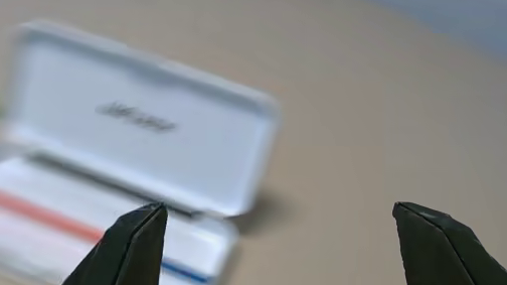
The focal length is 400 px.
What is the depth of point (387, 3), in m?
0.965
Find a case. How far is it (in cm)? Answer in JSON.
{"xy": [116, 128], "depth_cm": 28.7}
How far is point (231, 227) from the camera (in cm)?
29.5
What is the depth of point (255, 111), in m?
0.265
